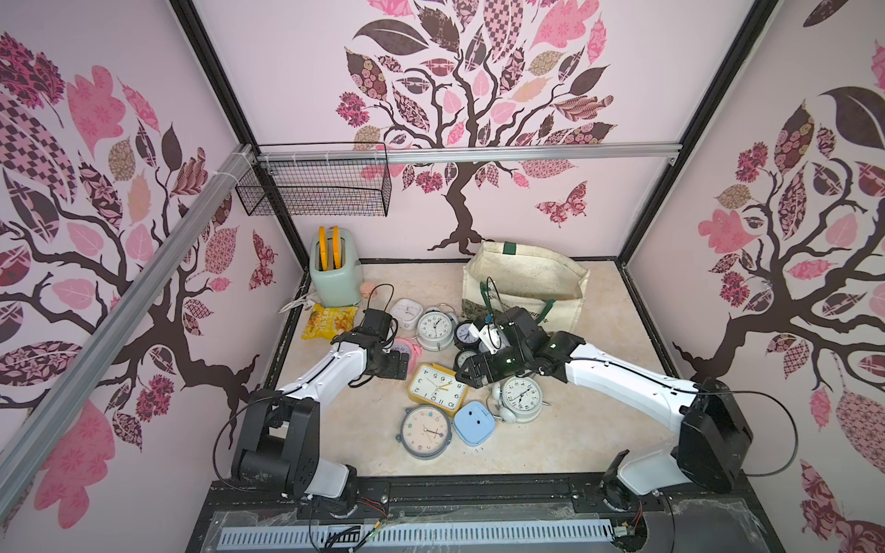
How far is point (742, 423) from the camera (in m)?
0.46
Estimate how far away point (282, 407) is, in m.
0.47
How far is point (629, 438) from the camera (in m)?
0.85
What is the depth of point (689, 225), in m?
0.91
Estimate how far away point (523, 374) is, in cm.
69.4
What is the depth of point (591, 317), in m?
1.08
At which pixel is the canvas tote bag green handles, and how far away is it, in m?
(501, 277), 1.040 m
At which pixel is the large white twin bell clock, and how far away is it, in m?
(519, 397), 0.863 m
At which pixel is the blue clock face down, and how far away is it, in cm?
(474, 423), 82.9 cm
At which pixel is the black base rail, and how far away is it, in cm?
(556, 492), 76.6 cm
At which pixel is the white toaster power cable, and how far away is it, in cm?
(297, 301), 107.7 cm
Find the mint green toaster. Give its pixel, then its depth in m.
(342, 288), 1.019 m
